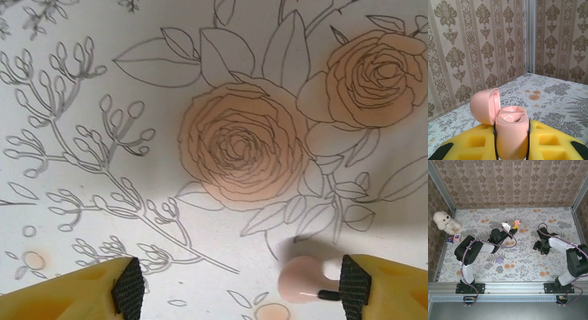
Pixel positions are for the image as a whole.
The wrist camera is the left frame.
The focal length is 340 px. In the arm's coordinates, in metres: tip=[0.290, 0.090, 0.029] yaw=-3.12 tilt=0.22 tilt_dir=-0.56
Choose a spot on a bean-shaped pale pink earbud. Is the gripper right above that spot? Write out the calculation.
Bean-shaped pale pink earbud: pixel (304, 279)
Going straight down, the gripper lands at: (251, 232)
Error right in the picture ≈ 0.018 m
Error up in the picture ≈ -0.012 m
Picture right, in the arm's axes = (cos(yaw), sin(yaw)) = (cos(-3.12), sin(-3.12)) = (-1.000, -0.022)
Picture up, in the arm's axes = (-sin(yaw), cos(yaw)) = (0.022, -1.000)
Move = error right * picture right + error up * picture up = 0.018 * (-1.000, -0.022) + (-0.012) * (0.022, -1.000) = (-0.018, 0.012) m
Target = tip + move = (0.290, 0.090) + (-0.018, 0.012) = (0.272, 0.102) m
Length of the move = sqrt((-0.018)^2 + 0.012^2) = 0.022 m
Lined up (within 0.02 m)? 0.022 >= 0.02, so no
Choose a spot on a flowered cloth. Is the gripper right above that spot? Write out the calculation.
Flowered cloth: pixel (87, 21)
Going straight down, the gripper lands at: (251, 232)
Error right in the picture ≈ -0.047 m
Error up in the picture ≈ 0.067 m
Picture right, in the arm's axes = (cos(yaw), sin(yaw)) = (cos(-3.12), sin(-3.12)) = (-1.000, -0.022)
Picture up, in the arm's axes = (-sin(yaw), cos(yaw)) = (0.022, -1.000)
Move = error right * picture right + error up * picture up = -0.047 * (-1.000, -0.022) + 0.067 * (0.022, -1.000) = (0.048, -0.066) m
Target = tip + move = (0.290, 0.090) + (0.048, -0.066) = (0.338, 0.024) m
Length of the move = sqrt(0.048^2 + (-0.066)^2) = 0.082 m
Lined up (within 0.02 m)? 0.082 >= 0.02, so no
